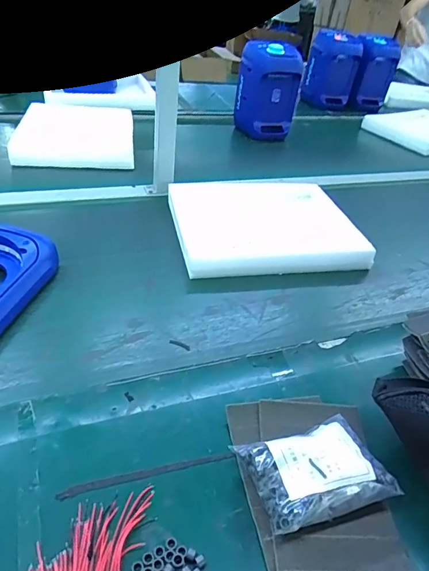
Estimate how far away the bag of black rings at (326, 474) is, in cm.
42.7
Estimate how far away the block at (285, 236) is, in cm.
86.7
